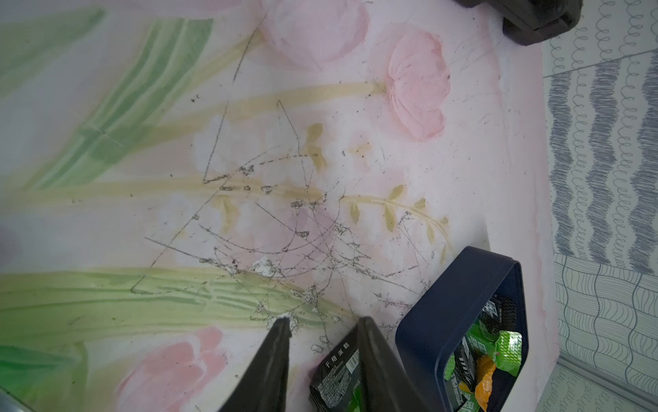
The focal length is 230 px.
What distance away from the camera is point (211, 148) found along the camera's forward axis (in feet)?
0.512

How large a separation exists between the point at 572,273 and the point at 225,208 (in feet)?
2.744

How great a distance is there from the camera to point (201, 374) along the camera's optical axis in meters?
0.167

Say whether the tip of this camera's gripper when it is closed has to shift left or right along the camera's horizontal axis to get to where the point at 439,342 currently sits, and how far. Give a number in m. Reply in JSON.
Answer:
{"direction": "right", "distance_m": 0.121}

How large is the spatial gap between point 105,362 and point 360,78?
0.267 metres

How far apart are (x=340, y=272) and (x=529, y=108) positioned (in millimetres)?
448

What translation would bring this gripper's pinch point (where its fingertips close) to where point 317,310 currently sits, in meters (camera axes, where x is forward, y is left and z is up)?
(0.119, 0.006, -0.045)

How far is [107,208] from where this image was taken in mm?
132

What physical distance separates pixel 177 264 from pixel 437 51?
32.2 centimetres

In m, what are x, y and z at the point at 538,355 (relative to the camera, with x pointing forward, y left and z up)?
(0.582, -0.543, -0.366)

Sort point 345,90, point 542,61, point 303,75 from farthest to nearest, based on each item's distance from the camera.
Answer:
point 542,61 > point 345,90 > point 303,75

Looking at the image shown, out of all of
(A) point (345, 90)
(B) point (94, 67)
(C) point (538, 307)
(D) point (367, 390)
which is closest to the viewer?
(D) point (367, 390)

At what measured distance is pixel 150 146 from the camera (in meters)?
0.139

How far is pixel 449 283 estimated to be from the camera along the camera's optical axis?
29.8cm

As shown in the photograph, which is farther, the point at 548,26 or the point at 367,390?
the point at 548,26

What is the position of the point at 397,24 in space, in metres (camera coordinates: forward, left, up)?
(0.229, -0.073, 0.163)

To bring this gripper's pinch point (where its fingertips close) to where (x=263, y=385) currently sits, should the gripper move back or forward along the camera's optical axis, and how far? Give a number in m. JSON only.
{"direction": "back", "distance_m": 0.033}

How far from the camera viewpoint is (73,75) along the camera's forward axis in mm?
119

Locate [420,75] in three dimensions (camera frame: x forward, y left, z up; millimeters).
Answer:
(254, -106, 128)

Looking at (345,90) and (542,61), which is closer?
(345,90)

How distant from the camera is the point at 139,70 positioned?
0.133 m

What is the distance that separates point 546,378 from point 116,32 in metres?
1.048

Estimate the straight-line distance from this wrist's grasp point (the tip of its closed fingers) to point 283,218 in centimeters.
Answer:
10.5

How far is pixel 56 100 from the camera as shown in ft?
0.384

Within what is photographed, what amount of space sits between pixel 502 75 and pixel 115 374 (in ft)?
1.719

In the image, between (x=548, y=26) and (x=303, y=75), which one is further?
(x=548, y=26)

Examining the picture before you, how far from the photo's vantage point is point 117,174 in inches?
5.20
